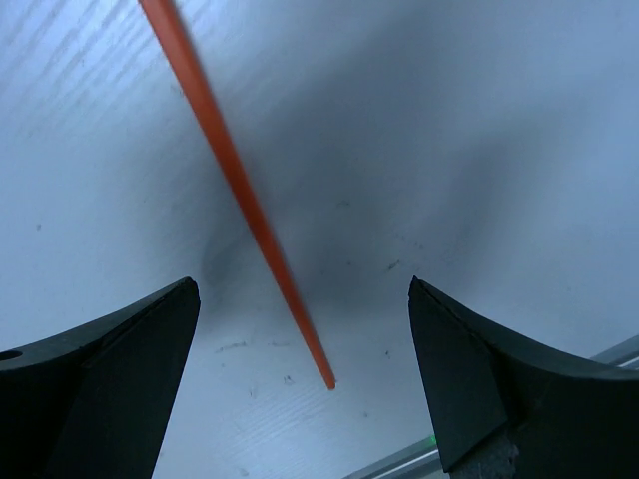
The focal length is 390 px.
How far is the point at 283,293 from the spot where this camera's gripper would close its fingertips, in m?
0.019

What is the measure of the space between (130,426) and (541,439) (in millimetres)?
90

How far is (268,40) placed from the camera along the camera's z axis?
0.368 feet

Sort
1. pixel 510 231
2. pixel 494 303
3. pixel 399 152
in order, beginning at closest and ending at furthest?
1. pixel 399 152
2. pixel 510 231
3. pixel 494 303

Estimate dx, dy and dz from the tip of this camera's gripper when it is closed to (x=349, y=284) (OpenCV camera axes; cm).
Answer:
(1.9, 0.0, 1.7)

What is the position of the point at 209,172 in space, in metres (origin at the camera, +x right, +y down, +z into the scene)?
(-0.038, -0.025, 0.133)

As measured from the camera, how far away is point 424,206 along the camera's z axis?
0.148 m

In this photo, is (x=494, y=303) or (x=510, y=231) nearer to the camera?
(x=510, y=231)

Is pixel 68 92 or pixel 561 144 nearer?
pixel 68 92

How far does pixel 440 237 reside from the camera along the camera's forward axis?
15.7cm

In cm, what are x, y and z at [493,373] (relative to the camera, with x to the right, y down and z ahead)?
(3.5, 2.6, 7.9)

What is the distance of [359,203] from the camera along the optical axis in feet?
0.475

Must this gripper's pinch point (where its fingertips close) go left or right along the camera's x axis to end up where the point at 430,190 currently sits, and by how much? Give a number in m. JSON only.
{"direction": "right", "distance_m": 0.047}

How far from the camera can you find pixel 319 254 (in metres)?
0.157

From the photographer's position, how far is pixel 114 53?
0.111 meters

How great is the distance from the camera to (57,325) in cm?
16.5

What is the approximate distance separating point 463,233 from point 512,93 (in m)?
0.054

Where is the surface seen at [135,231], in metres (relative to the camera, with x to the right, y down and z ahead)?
(-0.068, -0.005, 0.143)

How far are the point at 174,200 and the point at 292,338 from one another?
0.274 feet

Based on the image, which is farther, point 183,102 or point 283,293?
point 283,293

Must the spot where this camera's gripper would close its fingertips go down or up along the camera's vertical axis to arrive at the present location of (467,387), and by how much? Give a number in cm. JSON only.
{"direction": "down", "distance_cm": 1.7}

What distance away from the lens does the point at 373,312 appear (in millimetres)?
177

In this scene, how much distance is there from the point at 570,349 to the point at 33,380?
231 millimetres

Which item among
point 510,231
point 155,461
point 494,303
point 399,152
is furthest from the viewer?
point 494,303

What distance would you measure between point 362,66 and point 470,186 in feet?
0.197

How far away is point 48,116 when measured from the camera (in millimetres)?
118

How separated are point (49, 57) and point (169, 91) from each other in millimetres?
33
